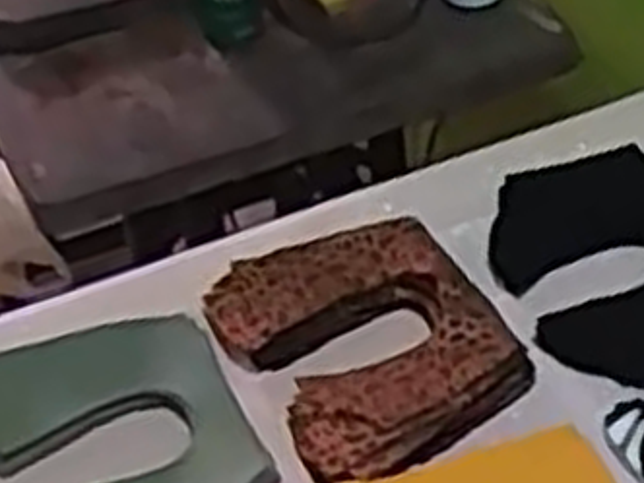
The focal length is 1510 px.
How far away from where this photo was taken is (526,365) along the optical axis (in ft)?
2.682

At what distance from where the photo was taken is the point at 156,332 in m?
0.843

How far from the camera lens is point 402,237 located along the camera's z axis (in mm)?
862

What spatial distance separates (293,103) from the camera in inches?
42.47

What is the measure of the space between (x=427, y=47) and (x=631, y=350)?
0.320m

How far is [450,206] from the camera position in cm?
91.6

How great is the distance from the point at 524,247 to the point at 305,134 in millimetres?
198

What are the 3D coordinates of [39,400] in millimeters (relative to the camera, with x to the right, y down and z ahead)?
(-147, 83, 823)

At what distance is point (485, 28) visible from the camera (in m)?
1.089

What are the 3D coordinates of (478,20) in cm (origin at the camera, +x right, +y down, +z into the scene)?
(11.4, -16.3, 110.1)

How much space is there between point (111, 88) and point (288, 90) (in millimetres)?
121

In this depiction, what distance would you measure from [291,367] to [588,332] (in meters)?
0.167

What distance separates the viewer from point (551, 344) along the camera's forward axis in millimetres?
846

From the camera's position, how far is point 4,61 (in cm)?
111.1

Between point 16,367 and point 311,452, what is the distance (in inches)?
6.67

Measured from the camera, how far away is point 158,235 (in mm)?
1005

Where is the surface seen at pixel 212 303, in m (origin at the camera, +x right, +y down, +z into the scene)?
(-0.060, 0.034, 0.852)

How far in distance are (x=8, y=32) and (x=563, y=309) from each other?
0.479 m
